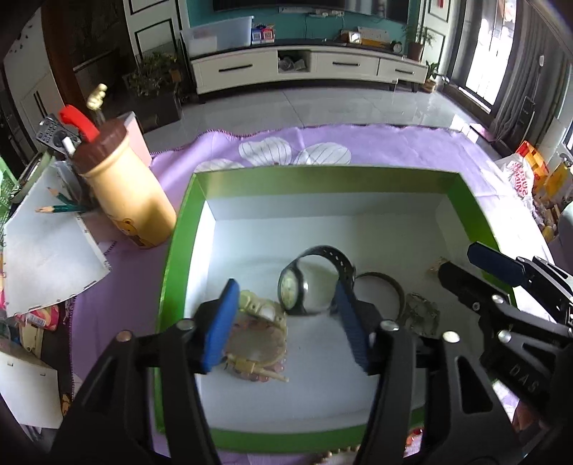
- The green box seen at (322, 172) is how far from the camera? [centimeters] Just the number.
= 18.6
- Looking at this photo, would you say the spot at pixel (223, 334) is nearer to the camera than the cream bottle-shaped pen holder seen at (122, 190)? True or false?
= True
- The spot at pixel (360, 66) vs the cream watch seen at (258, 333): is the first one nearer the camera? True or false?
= False
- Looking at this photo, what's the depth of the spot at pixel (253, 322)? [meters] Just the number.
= 0.172
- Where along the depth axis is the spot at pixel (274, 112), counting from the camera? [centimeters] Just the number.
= 125.3
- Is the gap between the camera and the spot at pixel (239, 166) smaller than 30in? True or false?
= True
